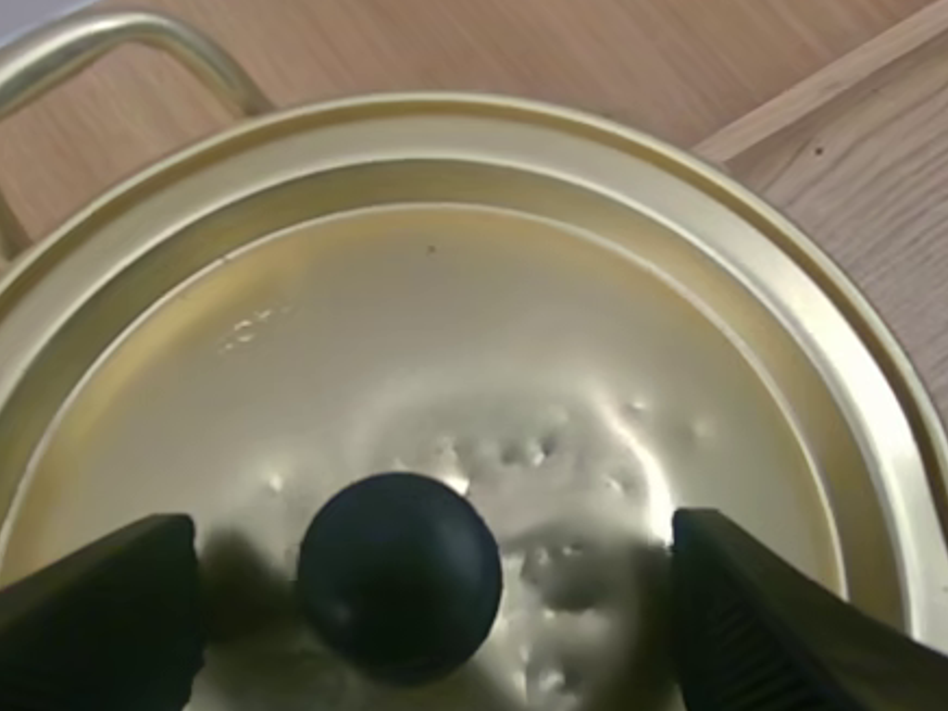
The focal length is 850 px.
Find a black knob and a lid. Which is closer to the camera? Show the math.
Black knob: pixel (401, 577), depth ≈ 10.0 cm
Lid: pixel (501, 298), depth ≈ 14.5 cm
Compare the depths: 10.0 < 14.5
Closer to the camera: black knob
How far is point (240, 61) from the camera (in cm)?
24.5
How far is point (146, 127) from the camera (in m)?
0.237
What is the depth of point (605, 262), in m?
0.149
